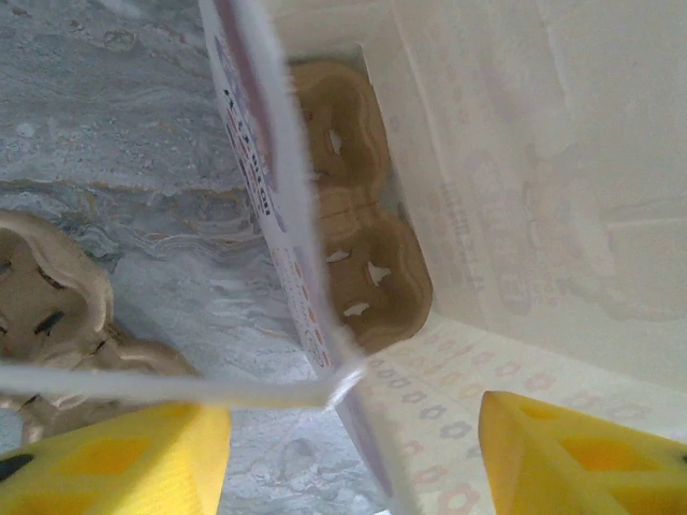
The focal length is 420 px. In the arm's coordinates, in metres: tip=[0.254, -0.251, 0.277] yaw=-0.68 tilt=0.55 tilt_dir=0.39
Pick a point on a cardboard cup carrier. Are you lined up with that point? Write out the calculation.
Cardboard cup carrier: at (360, 267)
Going straight down, the gripper lands at: (265, 309)
Gap right in the picture ≈ 0.078 m
Gap up in the picture ≈ 0.034 m
Picture right, in the arm's axes = (cos(yaw), sin(yaw)) = (cos(-0.68), sin(-0.68)) = (0.778, -0.629)
Picture up, in the arm's axes = (-sin(yaw), cos(yaw)) = (0.629, 0.778)
Move = gap right × picture right + gap up × picture up = 0.078 × (0.778, -0.629) + 0.034 × (0.629, 0.778) = (0.082, -0.023) m
Target = tip + move = (0.254, -0.251) + (0.082, -0.023) = (0.336, -0.274) m
Distance to move = √(0.082² + (-0.023)²) = 0.085 m
Lined up (within 0.02 m)? 0.085 ≥ 0.02, so no
